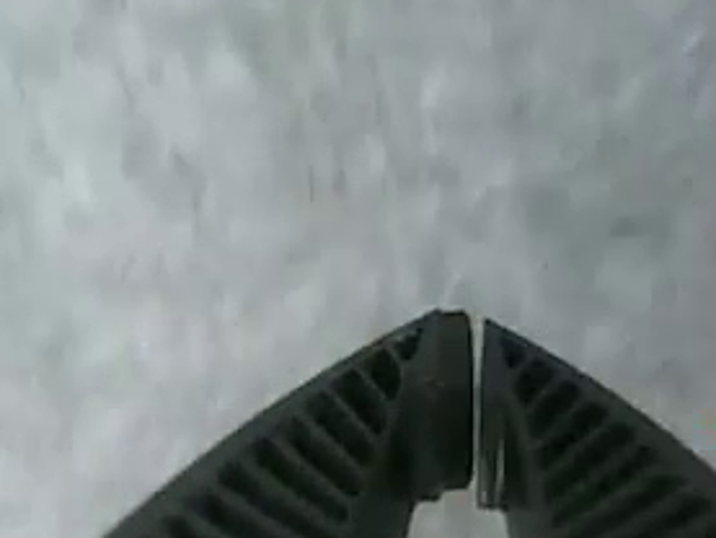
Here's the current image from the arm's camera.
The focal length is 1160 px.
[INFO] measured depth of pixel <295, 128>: 0.229 meters
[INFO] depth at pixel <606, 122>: 0.218 meters
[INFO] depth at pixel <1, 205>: 0.246 meters
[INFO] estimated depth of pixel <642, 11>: 0.209 meters
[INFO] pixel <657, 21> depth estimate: 0.209 meters
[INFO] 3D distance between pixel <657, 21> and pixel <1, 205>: 0.134 meters
